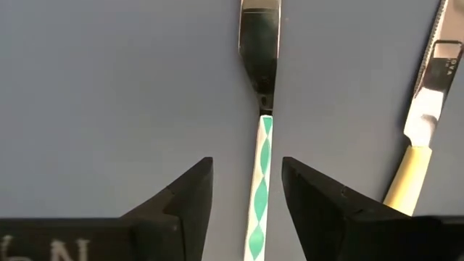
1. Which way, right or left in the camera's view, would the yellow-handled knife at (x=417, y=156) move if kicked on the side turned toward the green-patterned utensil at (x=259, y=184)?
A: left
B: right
B
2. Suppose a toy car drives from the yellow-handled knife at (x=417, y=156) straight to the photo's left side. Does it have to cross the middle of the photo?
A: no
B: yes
B
